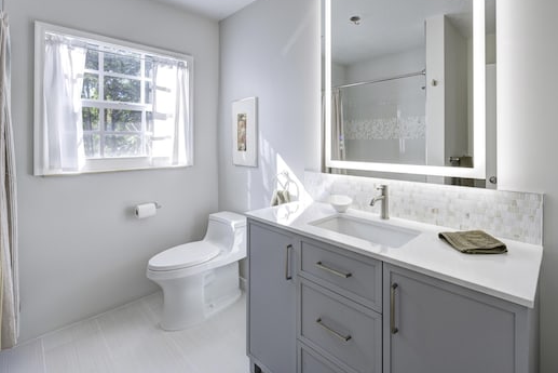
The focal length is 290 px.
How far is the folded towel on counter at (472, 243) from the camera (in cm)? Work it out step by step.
Edges: (438, 233), (507, 250)
True size ≈ 27.7 cm
Size in pixels = √((507 - 438)² + (250 - 233)²) = 71 px
Depth = focal length × true size / size in pixels = 290 × 27.7 / 71 = 113.1 cm
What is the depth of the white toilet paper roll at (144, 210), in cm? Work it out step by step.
Edges: (134, 212), (157, 208)
True size ≈ 18.4 cm
Size in pixels = √((157 - 134)² + (212 - 208)²) = 23 px
Depth = focal length × true size / size in pixels = 290 × 18.4 / 23 = 232.0 cm
